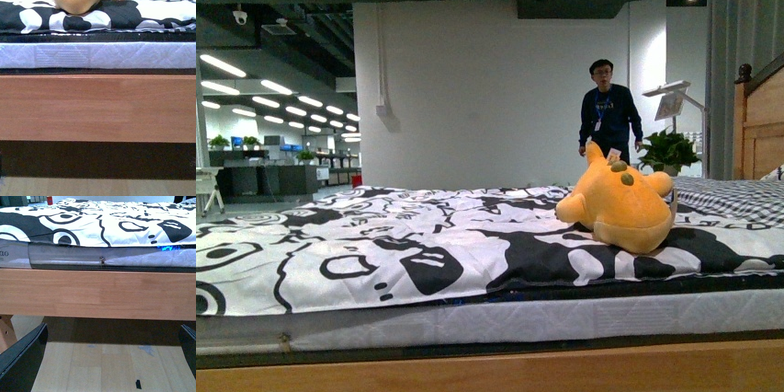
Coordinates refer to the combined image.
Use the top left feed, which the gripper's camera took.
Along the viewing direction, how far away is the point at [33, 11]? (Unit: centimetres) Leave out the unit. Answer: 46
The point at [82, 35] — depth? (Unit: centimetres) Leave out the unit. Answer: 46
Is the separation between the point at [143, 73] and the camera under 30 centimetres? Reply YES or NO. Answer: NO
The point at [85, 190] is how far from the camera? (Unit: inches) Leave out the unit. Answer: 28
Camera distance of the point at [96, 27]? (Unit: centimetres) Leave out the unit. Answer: 46
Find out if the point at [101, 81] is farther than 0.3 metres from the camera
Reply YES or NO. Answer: YES
